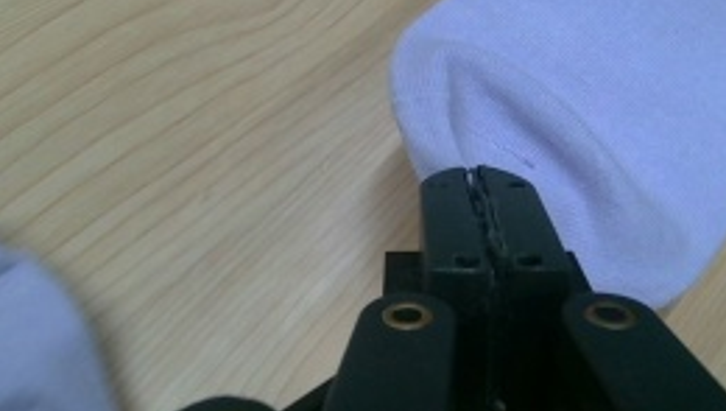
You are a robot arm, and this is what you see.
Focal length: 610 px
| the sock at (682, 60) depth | 14 cm. |
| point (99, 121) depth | 16 cm. |
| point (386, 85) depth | 17 cm. |
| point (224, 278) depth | 15 cm. |
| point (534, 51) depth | 13 cm. |
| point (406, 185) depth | 16 cm. |
